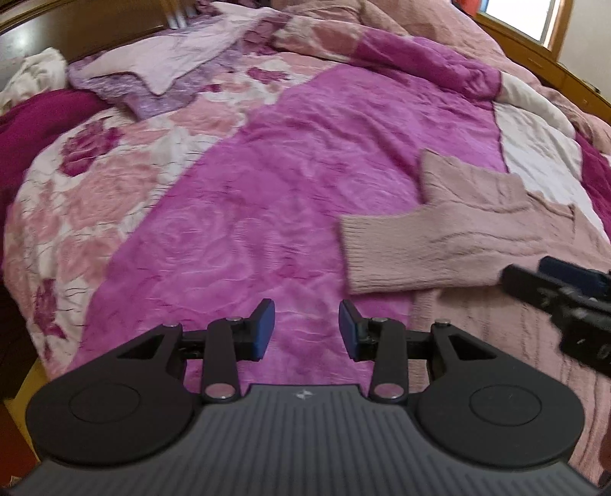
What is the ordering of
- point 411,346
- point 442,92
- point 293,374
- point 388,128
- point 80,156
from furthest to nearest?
1. point 442,92
2. point 388,128
3. point 80,156
4. point 293,374
5. point 411,346

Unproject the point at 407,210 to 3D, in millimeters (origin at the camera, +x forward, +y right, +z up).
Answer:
(283, 106, 30)

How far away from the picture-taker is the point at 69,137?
0.30 meters

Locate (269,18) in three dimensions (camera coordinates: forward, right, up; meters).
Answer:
(0.610, -0.099, 0.608)

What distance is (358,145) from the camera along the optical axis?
363 mm

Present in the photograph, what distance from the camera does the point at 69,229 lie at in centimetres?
22.5

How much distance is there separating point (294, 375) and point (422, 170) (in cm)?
26.6

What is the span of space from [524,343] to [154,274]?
12.99 inches

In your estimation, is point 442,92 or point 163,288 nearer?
point 163,288

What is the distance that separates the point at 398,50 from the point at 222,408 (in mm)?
750

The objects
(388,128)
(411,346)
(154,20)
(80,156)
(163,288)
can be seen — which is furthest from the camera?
(154,20)

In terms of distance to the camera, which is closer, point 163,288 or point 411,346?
point 411,346

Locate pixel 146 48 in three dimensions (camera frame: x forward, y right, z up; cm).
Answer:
(40.0, -30.9, 37.2)

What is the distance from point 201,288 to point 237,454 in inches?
6.82

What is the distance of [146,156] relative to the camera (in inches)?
11.78

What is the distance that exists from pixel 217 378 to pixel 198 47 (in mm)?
634

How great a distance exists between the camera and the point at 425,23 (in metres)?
0.78

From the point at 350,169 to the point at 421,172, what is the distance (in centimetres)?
8.8

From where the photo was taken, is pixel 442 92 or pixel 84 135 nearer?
pixel 84 135

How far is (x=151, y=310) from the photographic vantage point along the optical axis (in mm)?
183

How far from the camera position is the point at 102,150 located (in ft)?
0.99

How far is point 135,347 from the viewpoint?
0.07 meters

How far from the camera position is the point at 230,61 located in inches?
21.15
